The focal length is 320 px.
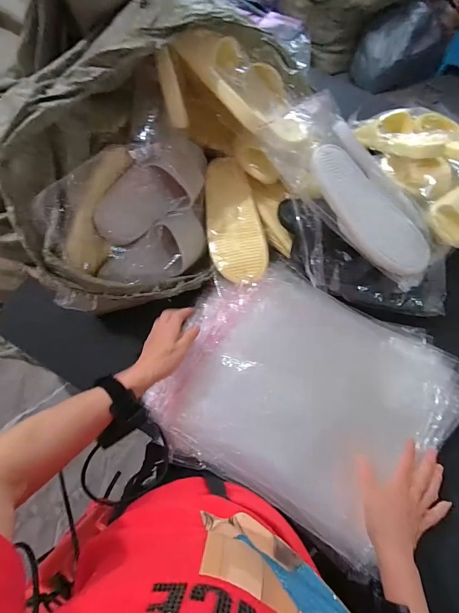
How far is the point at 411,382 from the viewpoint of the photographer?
537mm

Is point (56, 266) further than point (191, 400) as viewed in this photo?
No

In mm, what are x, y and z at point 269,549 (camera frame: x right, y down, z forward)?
(35, 216, 293)

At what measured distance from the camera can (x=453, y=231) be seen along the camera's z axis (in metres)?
0.583

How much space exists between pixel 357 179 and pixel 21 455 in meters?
0.610

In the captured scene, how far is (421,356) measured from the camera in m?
0.552

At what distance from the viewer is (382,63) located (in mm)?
1982

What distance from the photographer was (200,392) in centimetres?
51.8

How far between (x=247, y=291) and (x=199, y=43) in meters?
0.395

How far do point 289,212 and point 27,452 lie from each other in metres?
0.508

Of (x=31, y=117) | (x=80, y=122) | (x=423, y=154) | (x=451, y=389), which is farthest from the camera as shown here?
(x=423, y=154)

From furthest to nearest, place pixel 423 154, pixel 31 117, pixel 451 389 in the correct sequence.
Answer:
1. pixel 423 154
2. pixel 451 389
3. pixel 31 117

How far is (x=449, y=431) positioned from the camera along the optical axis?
0.502m

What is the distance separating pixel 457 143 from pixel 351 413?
56.4 centimetres

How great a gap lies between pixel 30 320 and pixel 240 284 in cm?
39.2

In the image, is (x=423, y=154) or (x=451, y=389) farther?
(x=423, y=154)

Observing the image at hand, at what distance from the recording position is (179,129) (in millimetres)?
532

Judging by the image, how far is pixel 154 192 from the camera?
1.821 ft

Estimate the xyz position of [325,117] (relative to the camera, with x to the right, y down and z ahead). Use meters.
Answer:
(0.173, -0.342, 0.576)

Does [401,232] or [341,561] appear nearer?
[341,561]

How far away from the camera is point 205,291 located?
0.641 m

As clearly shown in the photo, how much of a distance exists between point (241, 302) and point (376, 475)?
33.6cm

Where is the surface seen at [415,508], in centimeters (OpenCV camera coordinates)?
(24.4, 26.4, 43.0)
